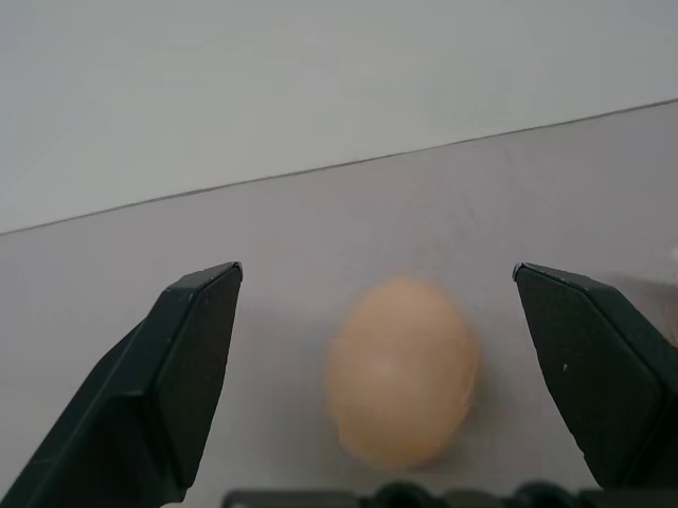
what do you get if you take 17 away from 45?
28

Distance of the loose egg at (403, 370) from the lens?
Looks like 99 mm.

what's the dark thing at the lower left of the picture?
it's one of the gripper's fingers.

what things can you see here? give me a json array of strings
["beige egg", "left gripper finger", "right gripper finger", "pale surface"]

How far into the scene is point (505, 140), counting from the camera?
181 mm.

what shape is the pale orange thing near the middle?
a rounded oval

